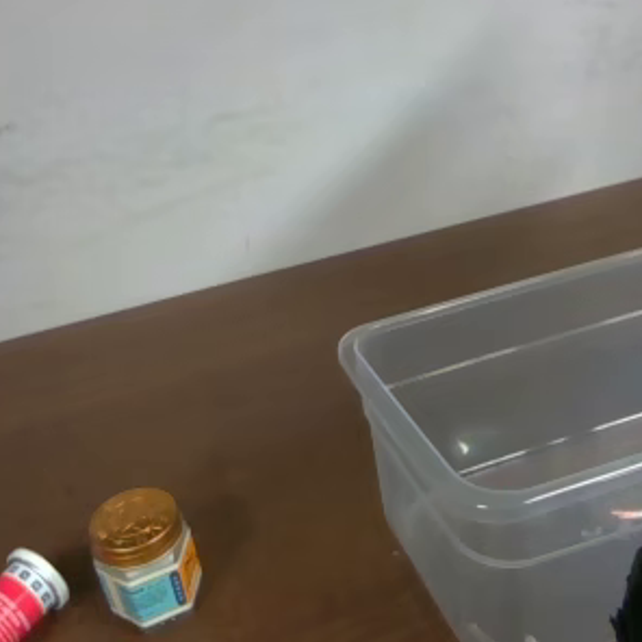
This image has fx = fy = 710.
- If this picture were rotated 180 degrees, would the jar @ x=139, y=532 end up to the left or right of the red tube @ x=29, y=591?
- Left
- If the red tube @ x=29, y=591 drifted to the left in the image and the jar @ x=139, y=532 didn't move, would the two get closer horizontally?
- No
